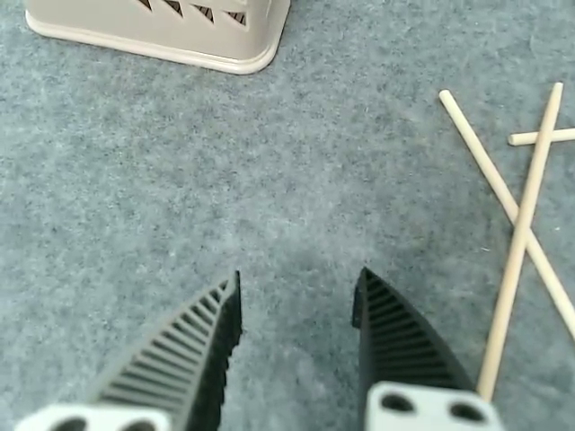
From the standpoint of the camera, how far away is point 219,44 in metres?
0.214

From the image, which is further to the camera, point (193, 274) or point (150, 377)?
point (193, 274)

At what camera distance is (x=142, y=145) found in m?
0.209

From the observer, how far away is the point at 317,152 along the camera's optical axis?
20.8cm

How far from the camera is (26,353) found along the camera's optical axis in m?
0.173

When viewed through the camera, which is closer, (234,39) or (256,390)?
(256,390)

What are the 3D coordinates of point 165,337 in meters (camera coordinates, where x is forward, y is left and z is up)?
(0.093, 0.027, -0.028)

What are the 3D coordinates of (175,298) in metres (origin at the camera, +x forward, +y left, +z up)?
(0.181, 0.049, -0.037)

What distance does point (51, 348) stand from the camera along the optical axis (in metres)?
0.174

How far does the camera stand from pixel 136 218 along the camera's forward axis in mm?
195

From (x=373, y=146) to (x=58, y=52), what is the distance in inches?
7.26

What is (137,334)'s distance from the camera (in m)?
0.176

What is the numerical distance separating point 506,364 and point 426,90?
5.57 inches

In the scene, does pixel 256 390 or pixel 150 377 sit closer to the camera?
pixel 150 377

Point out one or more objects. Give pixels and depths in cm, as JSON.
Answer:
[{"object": "grey worktop", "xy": [296, 161], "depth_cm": 20.6}]

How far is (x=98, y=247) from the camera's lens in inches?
7.48

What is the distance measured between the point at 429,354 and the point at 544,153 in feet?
0.513

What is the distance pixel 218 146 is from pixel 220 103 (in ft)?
0.087
